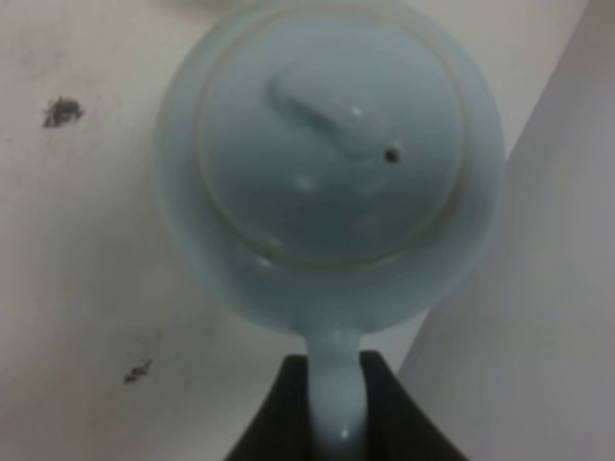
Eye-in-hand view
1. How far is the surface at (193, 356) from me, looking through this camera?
About 0.257 meters
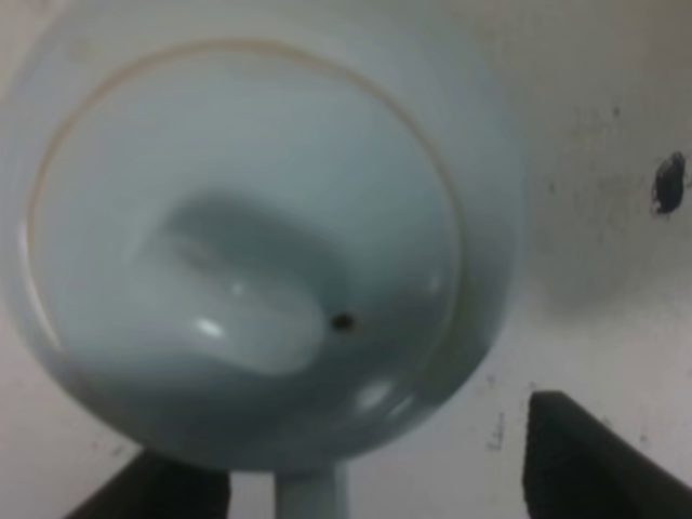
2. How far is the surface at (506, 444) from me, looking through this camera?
About 0.166 meters
